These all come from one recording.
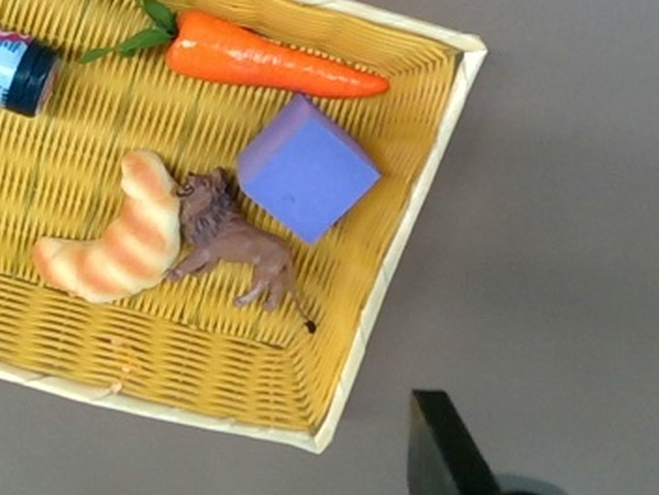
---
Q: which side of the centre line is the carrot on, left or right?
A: left
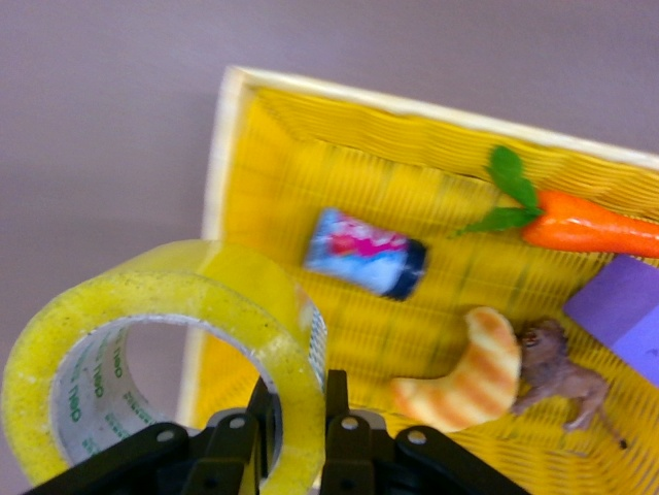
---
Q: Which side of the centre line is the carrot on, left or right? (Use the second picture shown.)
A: right
